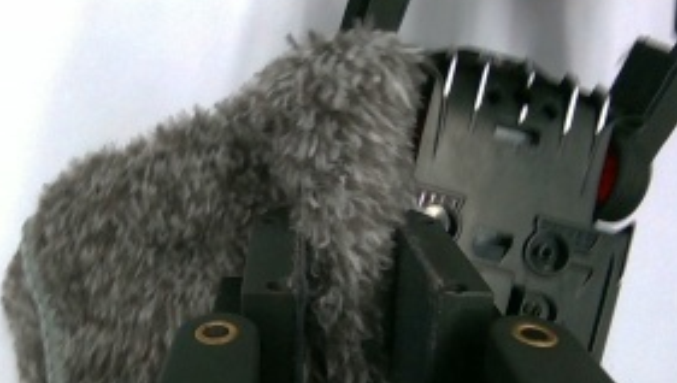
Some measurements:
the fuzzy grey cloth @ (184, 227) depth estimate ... 11cm
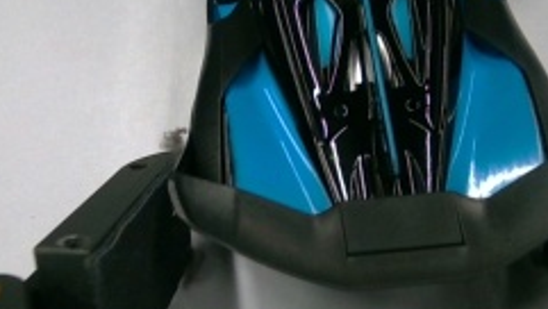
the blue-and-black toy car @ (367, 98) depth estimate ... 8cm
